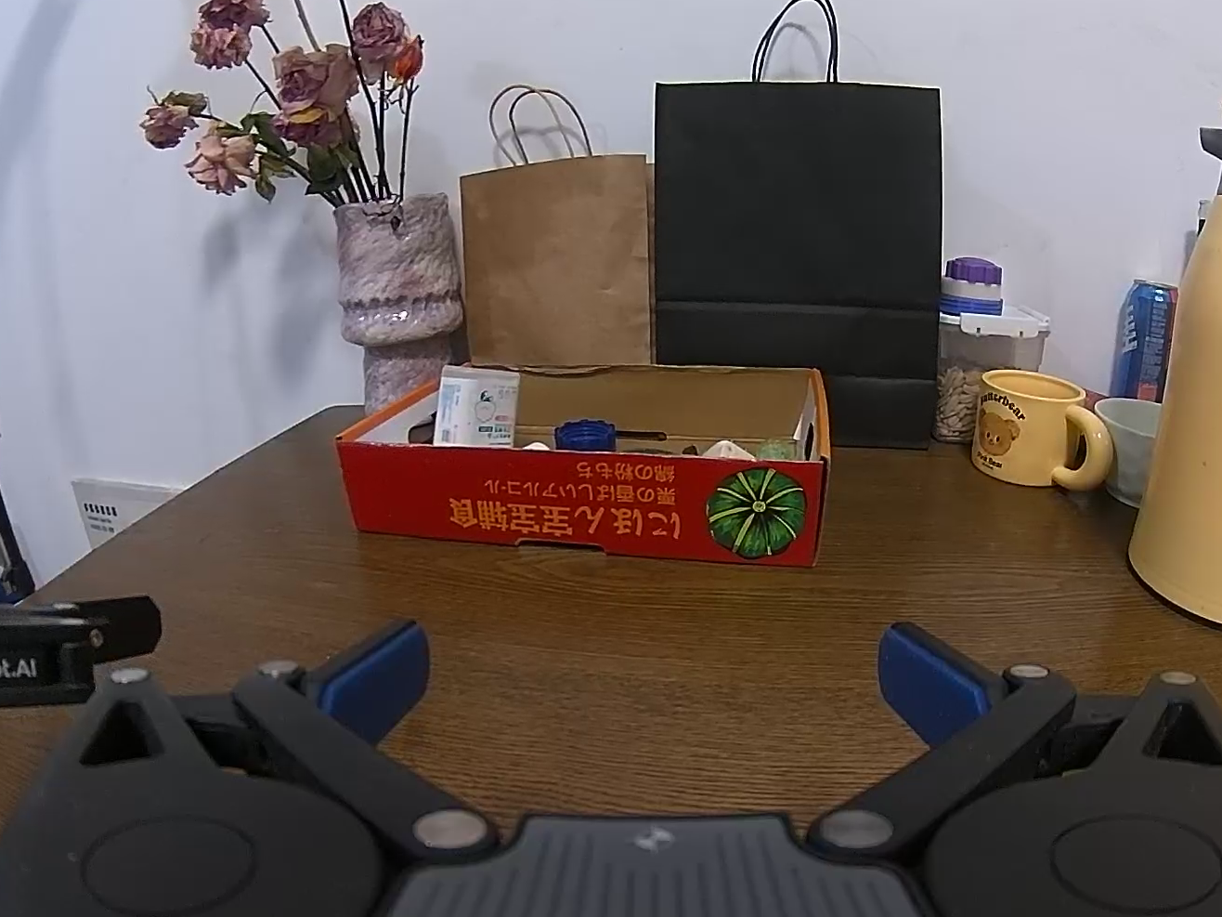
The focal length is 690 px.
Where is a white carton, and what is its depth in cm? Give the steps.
Pixel: (479, 407)
Opposite edges: (437, 404), (516, 412)
Size in the image = sqrt((516 - 437)^2 + (412 - 404)^2) = 79 px
Real size ≈ 6.4 cm
Depth = focal length * real size / size in the image = 690 * 6.4 / 79 = 55.9 cm
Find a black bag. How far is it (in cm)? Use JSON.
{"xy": [797, 230], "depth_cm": 56.3}
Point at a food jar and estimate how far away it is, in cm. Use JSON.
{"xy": [985, 360], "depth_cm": 57.4}
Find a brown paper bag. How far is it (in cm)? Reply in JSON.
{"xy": [555, 258], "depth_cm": 65.4}
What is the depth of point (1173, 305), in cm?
56.0
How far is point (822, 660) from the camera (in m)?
0.330
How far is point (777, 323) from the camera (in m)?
0.594
